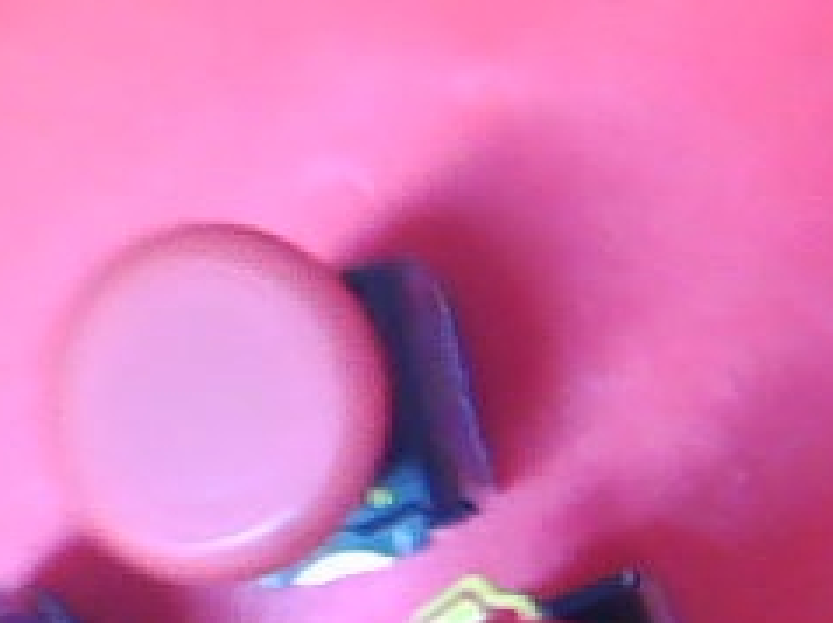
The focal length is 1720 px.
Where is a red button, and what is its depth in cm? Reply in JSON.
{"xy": [222, 386], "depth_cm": 17.8}
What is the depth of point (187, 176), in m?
0.262
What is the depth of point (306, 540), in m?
0.179
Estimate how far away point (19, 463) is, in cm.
26.8
